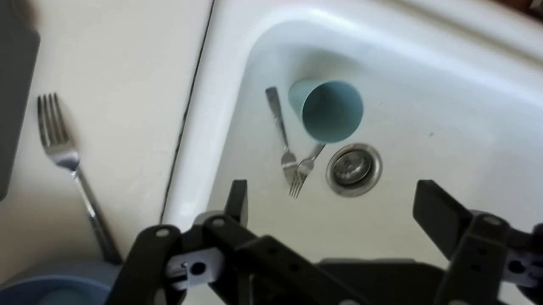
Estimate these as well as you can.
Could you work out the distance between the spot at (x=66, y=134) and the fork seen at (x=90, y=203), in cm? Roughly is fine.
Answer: 8
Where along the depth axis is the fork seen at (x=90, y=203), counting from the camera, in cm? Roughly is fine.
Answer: 34
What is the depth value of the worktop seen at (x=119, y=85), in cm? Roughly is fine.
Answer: 31
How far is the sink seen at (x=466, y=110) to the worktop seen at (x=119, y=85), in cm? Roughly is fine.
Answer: 60
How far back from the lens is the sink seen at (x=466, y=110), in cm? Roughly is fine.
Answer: 60
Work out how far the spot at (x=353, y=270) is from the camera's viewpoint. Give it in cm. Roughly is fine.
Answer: 9
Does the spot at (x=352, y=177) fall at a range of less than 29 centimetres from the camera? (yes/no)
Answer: no
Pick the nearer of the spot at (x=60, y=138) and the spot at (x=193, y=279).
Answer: spot at (x=193, y=279)
